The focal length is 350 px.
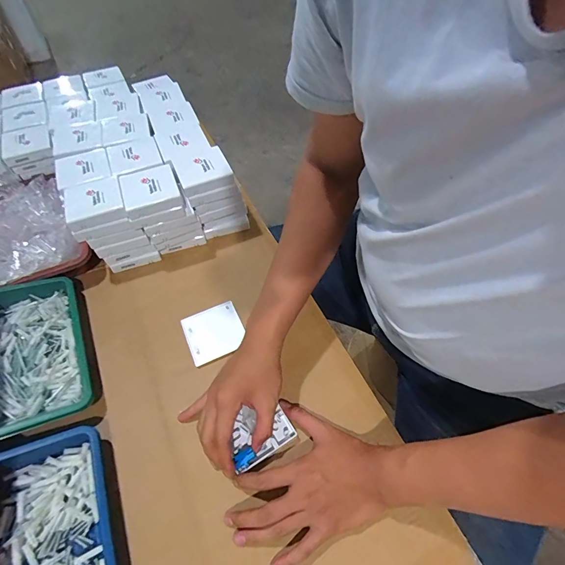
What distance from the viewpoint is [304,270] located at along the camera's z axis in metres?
0.46

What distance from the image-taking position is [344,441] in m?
0.42

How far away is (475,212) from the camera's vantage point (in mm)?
232

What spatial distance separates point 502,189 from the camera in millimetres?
209

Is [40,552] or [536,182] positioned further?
[40,552]

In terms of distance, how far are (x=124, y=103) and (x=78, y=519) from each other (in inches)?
28.46

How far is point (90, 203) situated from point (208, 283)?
223mm

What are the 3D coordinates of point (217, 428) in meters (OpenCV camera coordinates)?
(-0.074, 0.165, 0.397)

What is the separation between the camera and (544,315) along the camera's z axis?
22.6cm

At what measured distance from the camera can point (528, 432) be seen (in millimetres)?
276

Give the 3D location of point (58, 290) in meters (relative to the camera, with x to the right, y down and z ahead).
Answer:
(-0.362, 0.013, 0.566)

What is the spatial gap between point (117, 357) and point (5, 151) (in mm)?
454

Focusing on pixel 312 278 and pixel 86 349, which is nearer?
pixel 312 278

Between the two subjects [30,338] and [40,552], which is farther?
[30,338]

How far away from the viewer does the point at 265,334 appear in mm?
435

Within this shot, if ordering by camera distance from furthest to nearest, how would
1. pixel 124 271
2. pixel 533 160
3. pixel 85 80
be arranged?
1. pixel 85 80
2. pixel 124 271
3. pixel 533 160

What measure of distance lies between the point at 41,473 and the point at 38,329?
0.691 feet

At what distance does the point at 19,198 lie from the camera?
25.60 inches

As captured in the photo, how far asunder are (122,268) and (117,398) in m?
0.23

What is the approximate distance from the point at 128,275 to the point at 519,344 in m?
0.58

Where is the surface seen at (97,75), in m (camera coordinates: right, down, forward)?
(-0.443, -0.495, 0.841)

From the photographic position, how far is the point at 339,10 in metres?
0.26

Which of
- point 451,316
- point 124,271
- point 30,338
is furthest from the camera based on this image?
point 124,271
